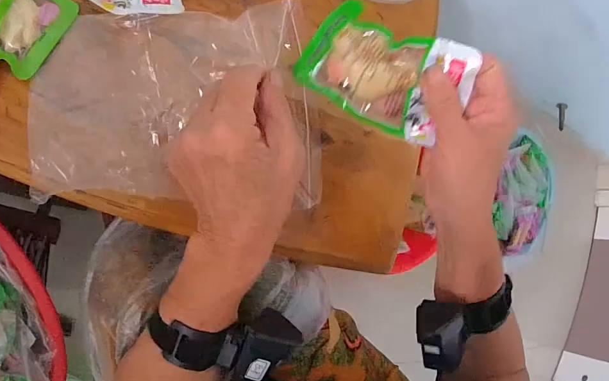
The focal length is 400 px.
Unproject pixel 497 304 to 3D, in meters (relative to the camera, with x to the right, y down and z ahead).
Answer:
(0.166, 0.105, 0.302)

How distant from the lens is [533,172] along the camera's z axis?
3.196ft

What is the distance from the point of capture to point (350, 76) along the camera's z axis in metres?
0.269

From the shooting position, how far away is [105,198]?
286 millimetres

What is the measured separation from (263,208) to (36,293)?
296 millimetres

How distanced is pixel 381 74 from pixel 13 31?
0.965 feet

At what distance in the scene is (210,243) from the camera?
0.829ft

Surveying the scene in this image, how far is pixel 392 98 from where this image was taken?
0.276 meters

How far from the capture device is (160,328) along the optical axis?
0.266 m

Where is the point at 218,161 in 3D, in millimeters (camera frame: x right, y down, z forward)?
(-50, -16, 224)

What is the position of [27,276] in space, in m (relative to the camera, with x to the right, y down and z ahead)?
(-0.286, 0.108, 0.338)

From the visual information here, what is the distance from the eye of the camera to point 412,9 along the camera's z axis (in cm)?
40.5

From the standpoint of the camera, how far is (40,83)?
0.858 ft

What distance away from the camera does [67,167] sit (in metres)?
0.276
